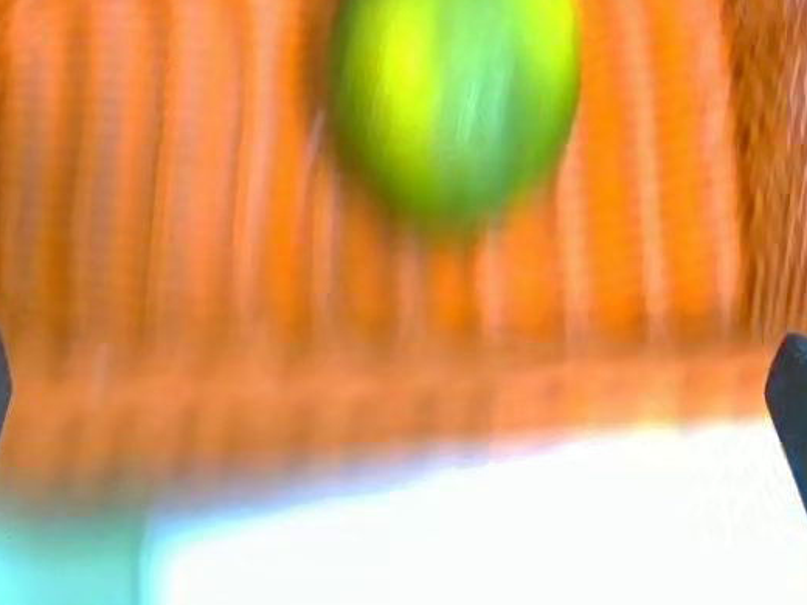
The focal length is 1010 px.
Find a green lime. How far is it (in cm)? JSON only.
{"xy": [458, 6], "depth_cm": 27.2}
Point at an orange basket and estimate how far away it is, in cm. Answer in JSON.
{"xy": [24, 159], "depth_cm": 31.2}
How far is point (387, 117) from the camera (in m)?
0.279
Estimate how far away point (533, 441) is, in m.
0.211
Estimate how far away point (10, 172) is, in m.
0.311
